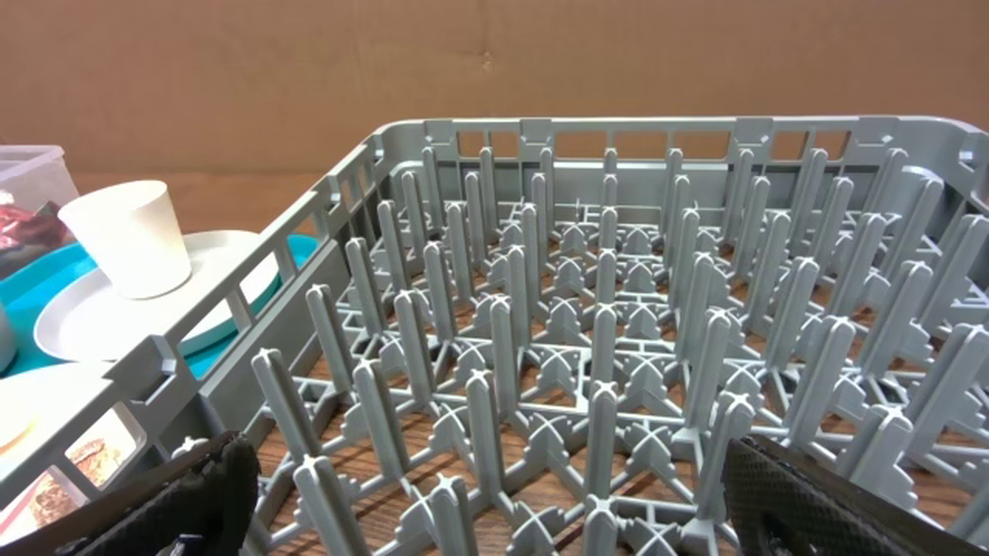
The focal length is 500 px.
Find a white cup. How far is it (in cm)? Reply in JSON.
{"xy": [121, 223], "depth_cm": 39.1}
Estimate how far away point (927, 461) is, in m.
0.248
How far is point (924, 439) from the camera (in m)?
0.243
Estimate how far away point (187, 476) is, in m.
0.074
